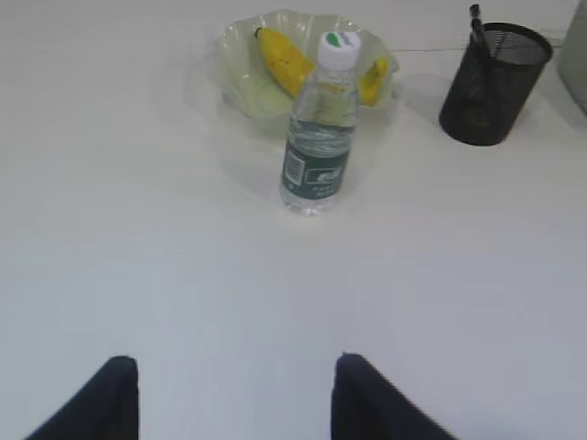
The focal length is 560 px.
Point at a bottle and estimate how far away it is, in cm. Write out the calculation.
Pixel: (323, 119)
Edge pixels: (291, 115), (353, 129)
Span in the image = sqrt((353 - 291)^2 + (129 - 115)^2) = 64 px
Physical span ≈ 5.5 cm
Depth = focal length * physical span / span in the image = 560 * 5.5 / 64 = 48.1 cm
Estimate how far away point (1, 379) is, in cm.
43.8
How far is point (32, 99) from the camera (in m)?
0.659
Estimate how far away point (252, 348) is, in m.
0.460
